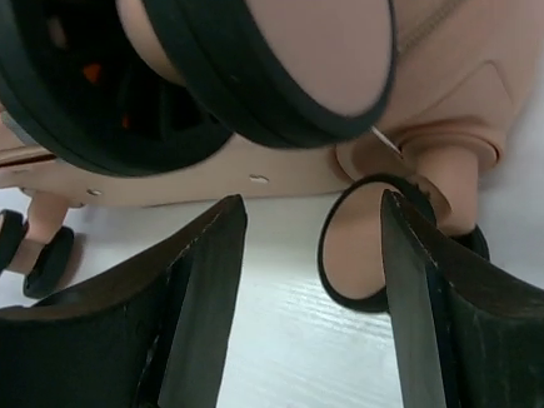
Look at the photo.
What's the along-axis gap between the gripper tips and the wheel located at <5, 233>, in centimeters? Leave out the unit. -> 8.7
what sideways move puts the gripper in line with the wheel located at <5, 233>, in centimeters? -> left 21.5
